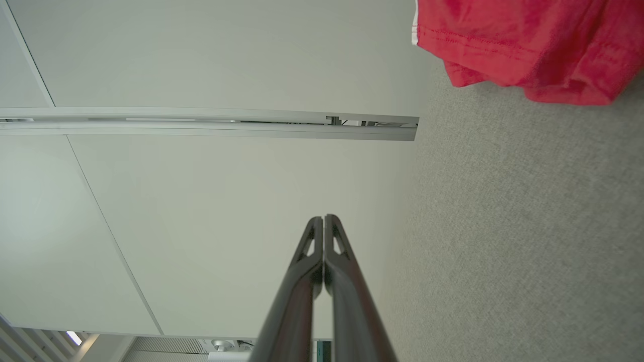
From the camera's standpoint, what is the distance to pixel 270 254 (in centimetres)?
88.4

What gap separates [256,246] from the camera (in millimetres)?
865
